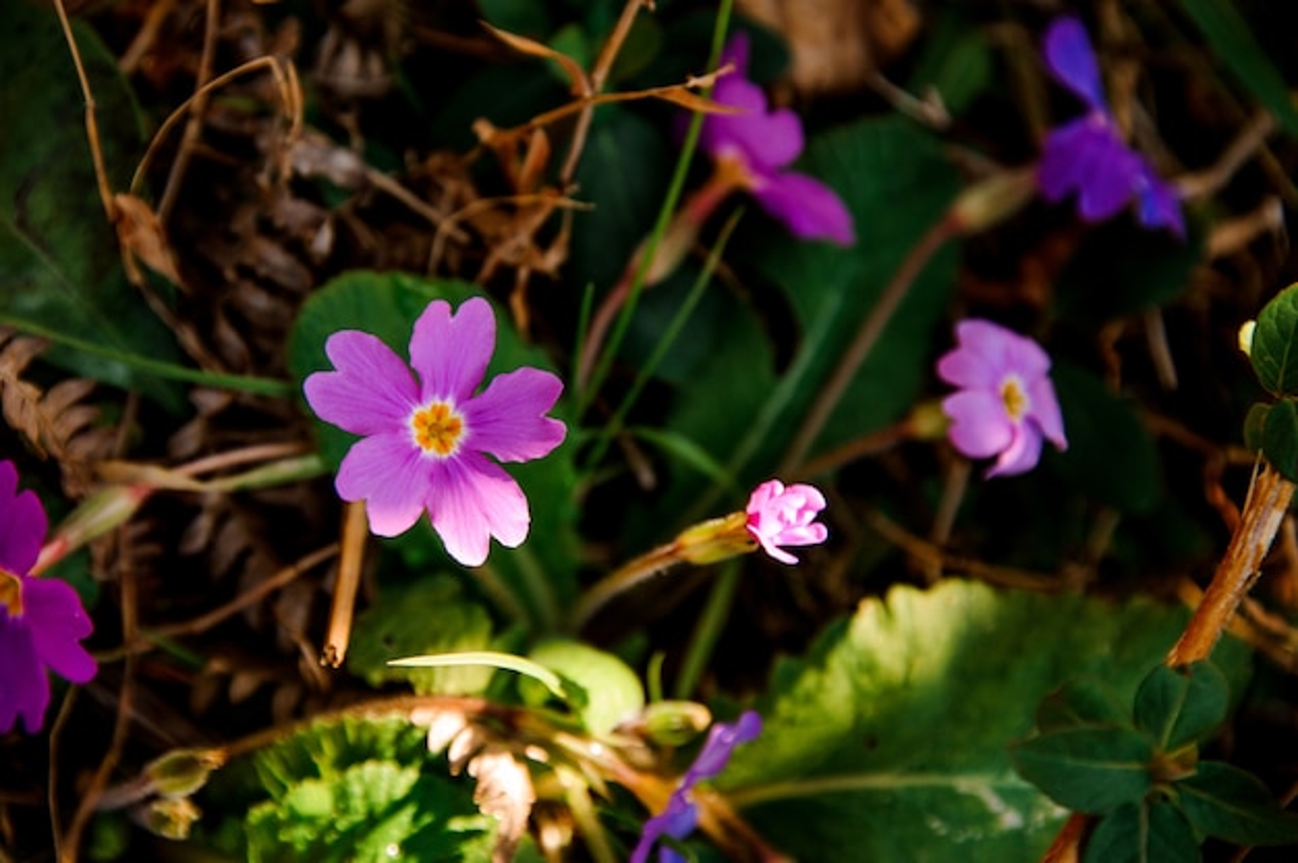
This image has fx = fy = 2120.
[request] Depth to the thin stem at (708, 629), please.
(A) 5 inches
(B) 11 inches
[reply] B
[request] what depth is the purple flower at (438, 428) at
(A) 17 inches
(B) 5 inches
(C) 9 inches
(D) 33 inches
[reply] C
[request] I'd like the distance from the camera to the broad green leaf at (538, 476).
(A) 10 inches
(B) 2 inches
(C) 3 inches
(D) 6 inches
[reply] A
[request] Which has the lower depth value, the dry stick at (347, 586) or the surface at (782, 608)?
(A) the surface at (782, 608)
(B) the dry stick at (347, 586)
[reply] B
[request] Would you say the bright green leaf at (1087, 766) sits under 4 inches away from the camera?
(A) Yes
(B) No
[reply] B
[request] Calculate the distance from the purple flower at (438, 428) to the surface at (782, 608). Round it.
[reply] 3 inches
